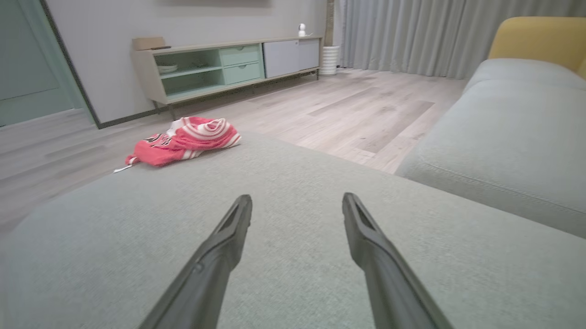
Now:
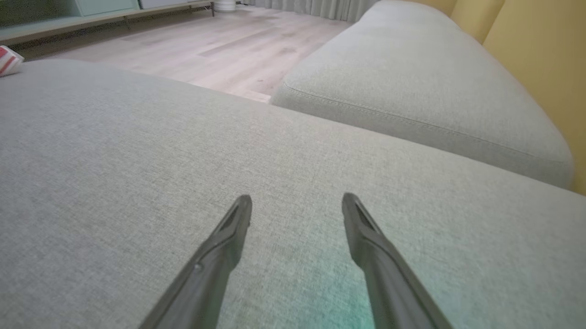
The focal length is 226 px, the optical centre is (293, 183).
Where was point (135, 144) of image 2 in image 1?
hidden
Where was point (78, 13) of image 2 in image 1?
[223, 83]
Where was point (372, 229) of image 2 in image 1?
on the gripper
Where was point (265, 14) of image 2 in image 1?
[362, 75]
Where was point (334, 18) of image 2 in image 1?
[432, 75]
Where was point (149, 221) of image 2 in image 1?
hidden
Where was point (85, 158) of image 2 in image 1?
[327, 228]
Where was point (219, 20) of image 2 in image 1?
[322, 83]
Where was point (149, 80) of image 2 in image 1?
[327, 160]
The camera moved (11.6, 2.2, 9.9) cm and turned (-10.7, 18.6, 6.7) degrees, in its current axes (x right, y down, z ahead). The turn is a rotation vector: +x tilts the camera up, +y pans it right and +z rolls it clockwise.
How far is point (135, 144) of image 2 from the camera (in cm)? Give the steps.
Match in image 1: hidden, so can't triangulate
Estimated depth ≈ 18.5 cm
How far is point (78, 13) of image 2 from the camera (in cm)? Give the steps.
Match in image 1: (223, 83)
Lens distortion: too large to triangulate
Estimated depth ≈ 141.1 cm
